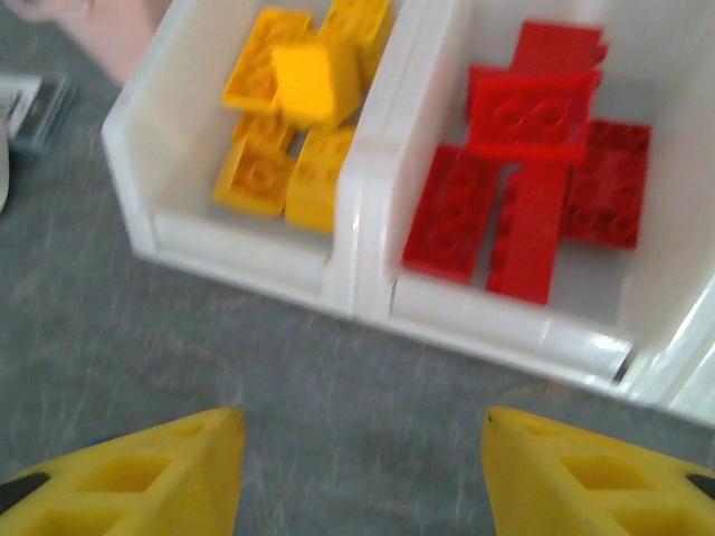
Query: Estimate depth: the red legos seen at x=531, y=184.
[A] 52.5 cm
[B] 19.0 cm
[C] 37.4 cm
[D] 26.7 cm
Result: B
Query: What translation, sideways and vertical only, points the jaws at the red legos seen at x=531, y=184?
[A] left 7.3 cm / up 2.1 cm
[B] right 7.3 cm / down 2.1 cm
[C] left 7.3 cm / down 2.1 cm
[D] right 7.3 cm / up 2.1 cm
Result: D
